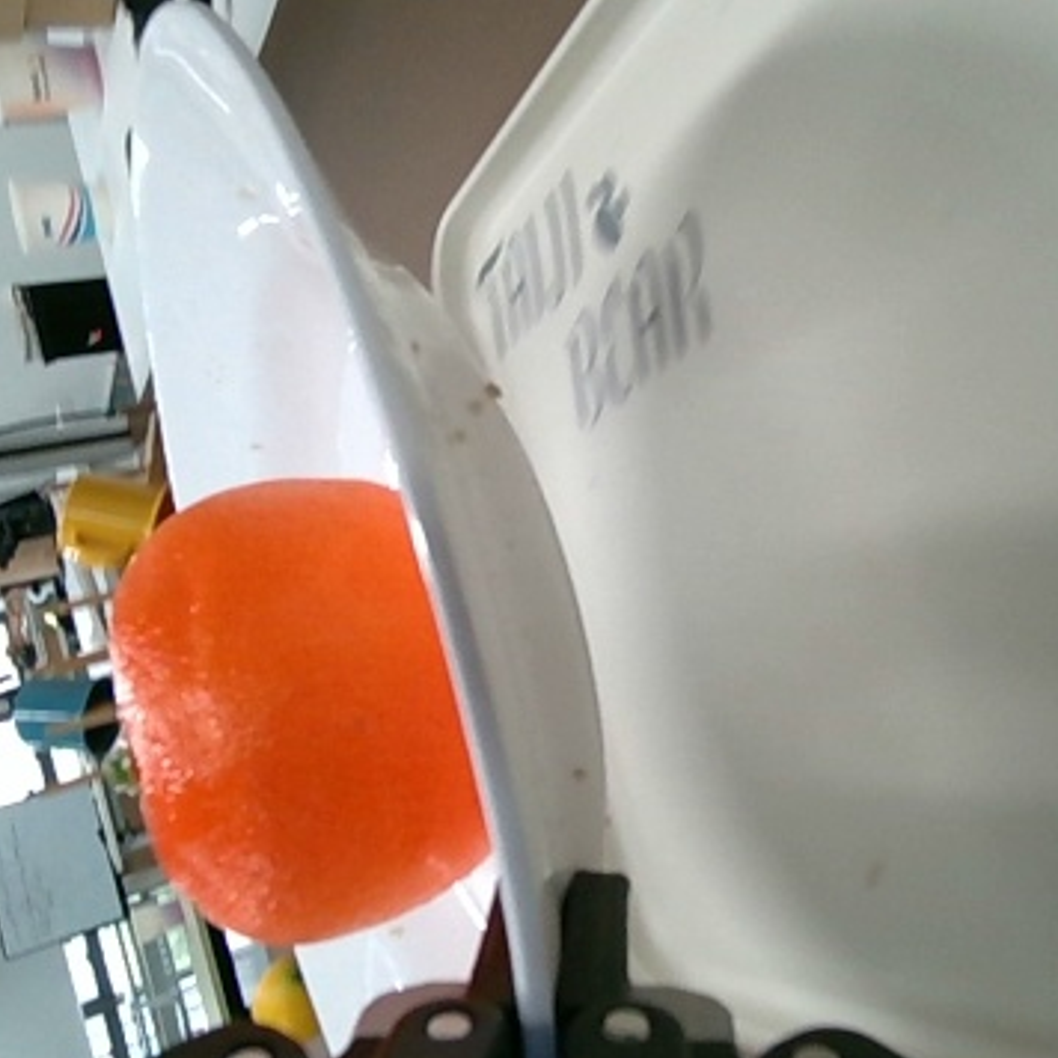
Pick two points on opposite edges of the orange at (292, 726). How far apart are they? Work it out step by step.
Physical span ≈ 8.2 cm
Edges: (235, 492), (342, 931)
Span in the image = √((342 − 235)² + (931 − 492)²) = 452 px
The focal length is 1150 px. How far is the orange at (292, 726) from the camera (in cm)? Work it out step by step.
Depth = focal length × physical span ÷ span in the image = 1150 × 8.2 ÷ 452 = 20.9 cm
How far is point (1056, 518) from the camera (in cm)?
19.5
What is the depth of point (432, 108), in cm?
38.8
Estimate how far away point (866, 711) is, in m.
0.248
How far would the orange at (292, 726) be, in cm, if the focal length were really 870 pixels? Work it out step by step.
Depth = focal length × physical span ÷ span in the image = 870 × 8.2 ÷ 452 = 15.8 cm
